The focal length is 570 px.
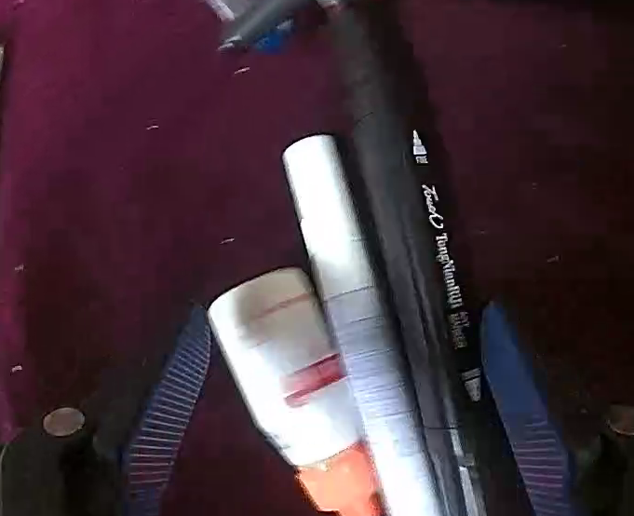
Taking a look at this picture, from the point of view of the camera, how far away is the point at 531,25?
0.119 meters

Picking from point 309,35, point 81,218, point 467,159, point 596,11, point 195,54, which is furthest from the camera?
point 81,218

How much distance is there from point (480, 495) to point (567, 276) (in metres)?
0.054

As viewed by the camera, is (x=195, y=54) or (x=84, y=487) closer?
(x=84, y=487)

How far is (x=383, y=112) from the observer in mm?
131

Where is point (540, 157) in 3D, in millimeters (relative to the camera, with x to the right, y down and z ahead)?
(50, -21, 120)

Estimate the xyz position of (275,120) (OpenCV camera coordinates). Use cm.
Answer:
(-1.3, -4.1, 17.1)

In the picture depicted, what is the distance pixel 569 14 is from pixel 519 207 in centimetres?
4.6

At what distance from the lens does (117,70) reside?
0.231m

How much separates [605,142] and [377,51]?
0.193ft

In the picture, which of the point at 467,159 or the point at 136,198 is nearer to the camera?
the point at 467,159

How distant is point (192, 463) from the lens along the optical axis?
20.4cm

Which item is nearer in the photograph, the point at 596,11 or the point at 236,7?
the point at 596,11

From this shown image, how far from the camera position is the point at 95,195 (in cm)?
24.3

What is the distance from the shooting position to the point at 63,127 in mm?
265

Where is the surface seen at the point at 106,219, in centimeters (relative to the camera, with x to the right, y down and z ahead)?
(-9.1, -1.4, 23.7)

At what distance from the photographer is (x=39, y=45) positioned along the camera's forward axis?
0.954ft

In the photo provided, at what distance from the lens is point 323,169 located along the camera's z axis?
0.146 meters

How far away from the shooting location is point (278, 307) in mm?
148

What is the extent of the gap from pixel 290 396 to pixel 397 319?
33mm

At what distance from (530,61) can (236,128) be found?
98mm

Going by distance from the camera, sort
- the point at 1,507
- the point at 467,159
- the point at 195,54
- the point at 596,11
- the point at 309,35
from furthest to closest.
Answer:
the point at 195,54 → the point at 309,35 → the point at 467,159 → the point at 596,11 → the point at 1,507
